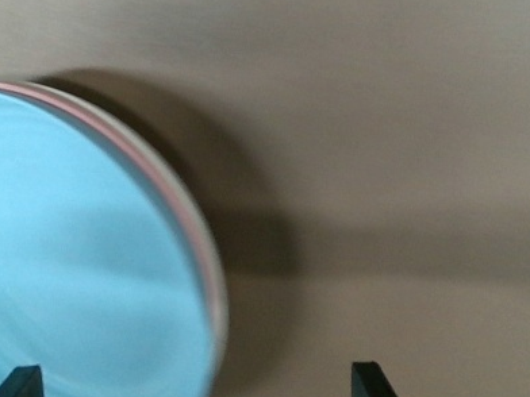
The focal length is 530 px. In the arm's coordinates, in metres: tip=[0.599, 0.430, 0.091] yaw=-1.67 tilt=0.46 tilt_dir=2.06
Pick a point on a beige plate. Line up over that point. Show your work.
Beige plate: pixel (221, 315)
Going straight down, the gripper lands at: (286, 240)
Error right in the image ≈ -0.019 m
Error up in the image ≈ -0.024 m
Image right, in the arm's axes = (cos(yaw), sin(yaw)) = (cos(-1.67), sin(-1.67)) = (-0.099, -0.995)
Image up, in the arm's axes = (-sin(yaw), cos(yaw)) = (0.995, -0.099)
Move = error right × image right + error up × image up = -0.019 × (-0.099, -0.995) + (-0.024) × (0.995, -0.099) = (-0.022, 0.021) m
New position = tip + move = (0.599, 0.430) + (-0.022, 0.021) = (0.577, 0.451) m
Distance to move = √((-0.022)² + 0.021²) = 0.030 m
Lined up to begin with (within 0.02 m)? 0.030 ≥ 0.02, so no
